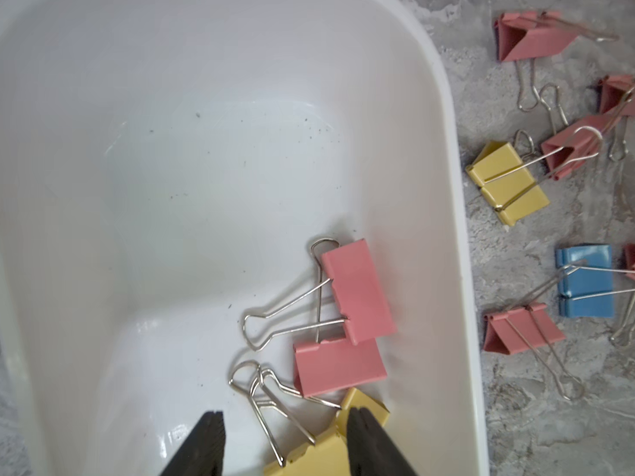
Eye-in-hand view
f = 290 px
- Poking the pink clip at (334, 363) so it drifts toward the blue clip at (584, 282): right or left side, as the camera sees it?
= left
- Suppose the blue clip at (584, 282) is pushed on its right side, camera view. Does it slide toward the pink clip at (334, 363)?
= yes
